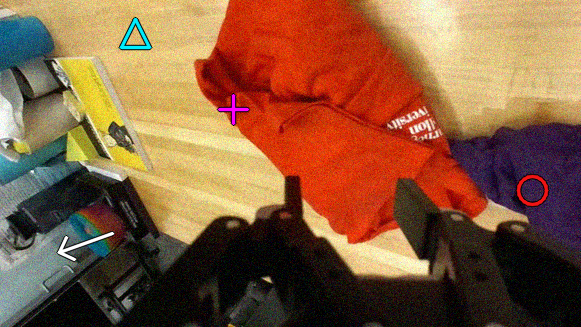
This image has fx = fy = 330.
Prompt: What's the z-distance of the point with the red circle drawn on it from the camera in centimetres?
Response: 23.0

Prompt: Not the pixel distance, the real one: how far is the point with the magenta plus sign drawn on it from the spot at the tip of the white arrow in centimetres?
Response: 433.8

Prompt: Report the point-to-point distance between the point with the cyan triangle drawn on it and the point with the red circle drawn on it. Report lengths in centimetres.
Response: 48.5

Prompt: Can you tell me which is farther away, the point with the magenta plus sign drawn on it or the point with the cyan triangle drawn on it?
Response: point with the cyan triangle drawn on it

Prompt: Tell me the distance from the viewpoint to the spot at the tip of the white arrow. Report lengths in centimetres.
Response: 371.2

